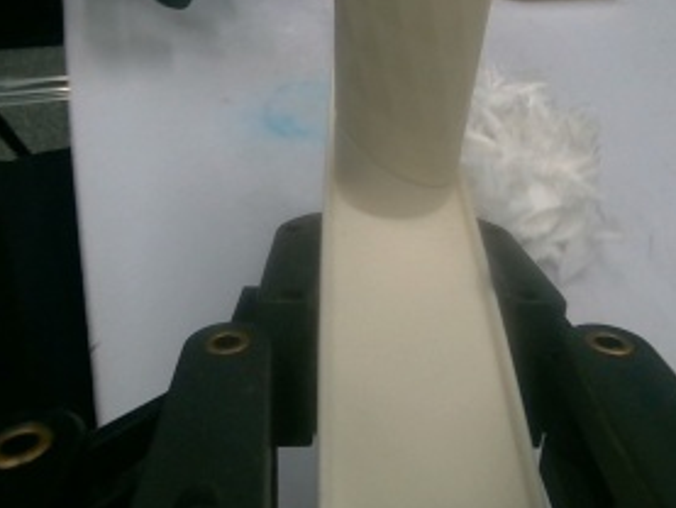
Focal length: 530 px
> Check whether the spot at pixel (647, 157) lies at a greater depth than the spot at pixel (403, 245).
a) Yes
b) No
a
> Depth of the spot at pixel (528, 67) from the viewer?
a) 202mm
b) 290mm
b
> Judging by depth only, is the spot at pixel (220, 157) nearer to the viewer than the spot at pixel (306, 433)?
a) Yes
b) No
b
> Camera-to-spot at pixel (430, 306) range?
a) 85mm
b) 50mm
a
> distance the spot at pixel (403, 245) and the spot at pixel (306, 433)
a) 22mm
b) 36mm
b
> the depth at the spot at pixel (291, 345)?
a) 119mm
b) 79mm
b
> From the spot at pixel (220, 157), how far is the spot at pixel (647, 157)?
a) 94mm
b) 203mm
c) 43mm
b
